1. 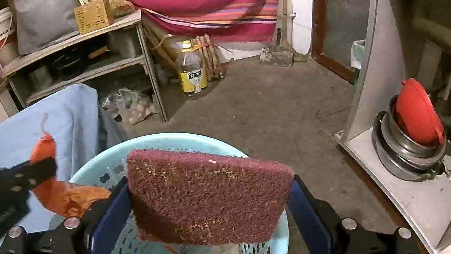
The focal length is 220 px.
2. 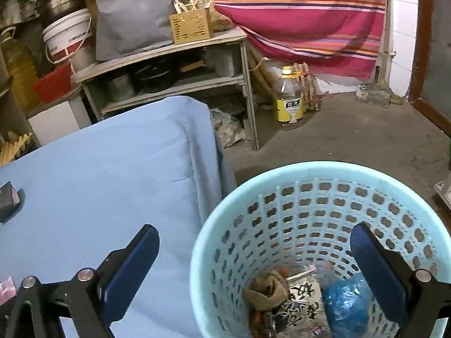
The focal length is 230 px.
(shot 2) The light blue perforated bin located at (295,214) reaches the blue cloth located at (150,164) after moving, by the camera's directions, 209 millimetres left, 66 millimetres up and 33 millimetres forward.
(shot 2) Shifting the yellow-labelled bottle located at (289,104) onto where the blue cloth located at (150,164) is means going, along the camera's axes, 343 millimetres left, 298 millimetres down and 838 millimetres back.
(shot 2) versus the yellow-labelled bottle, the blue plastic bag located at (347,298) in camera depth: closer
